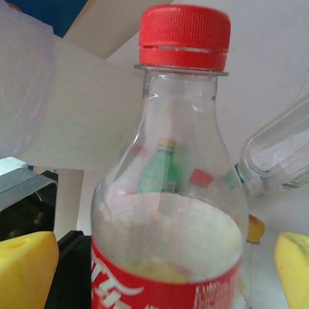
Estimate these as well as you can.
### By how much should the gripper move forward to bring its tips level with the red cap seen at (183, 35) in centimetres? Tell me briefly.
1.9cm forward.

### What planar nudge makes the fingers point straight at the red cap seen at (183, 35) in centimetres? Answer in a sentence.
Move 0.5cm right and 7.0cm up.

